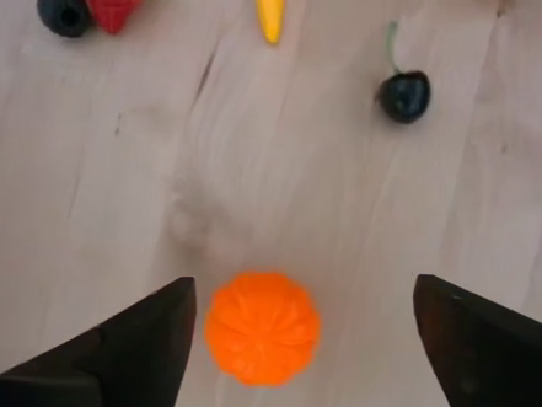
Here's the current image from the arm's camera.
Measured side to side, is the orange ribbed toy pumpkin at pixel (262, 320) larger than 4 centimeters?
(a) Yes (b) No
(a) Yes
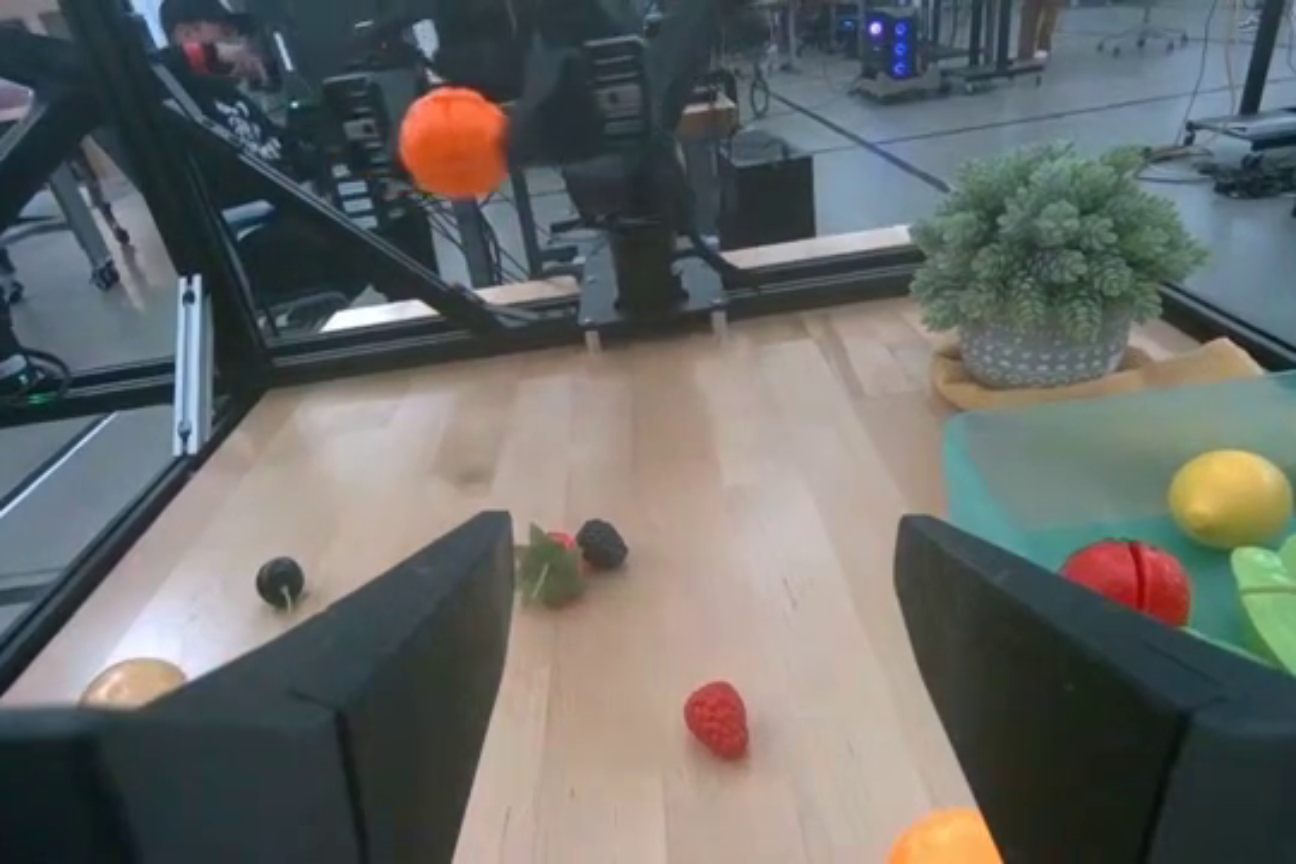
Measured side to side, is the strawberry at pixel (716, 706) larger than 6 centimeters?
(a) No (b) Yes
(a) No
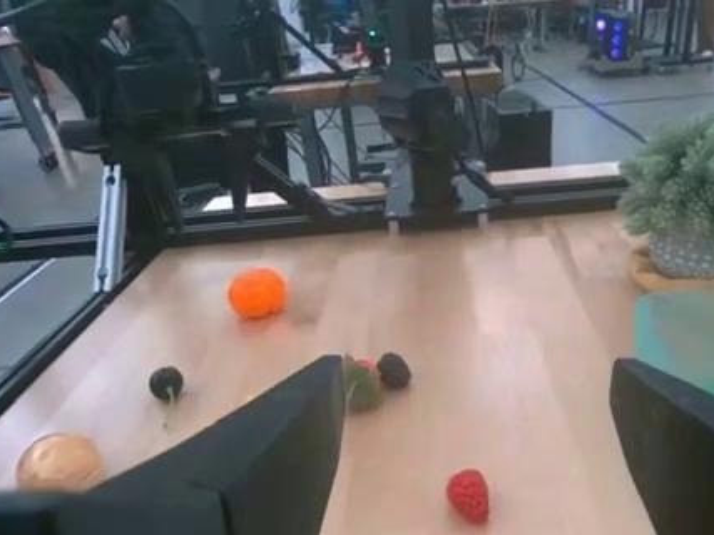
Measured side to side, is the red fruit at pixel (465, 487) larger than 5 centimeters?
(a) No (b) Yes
(a) No
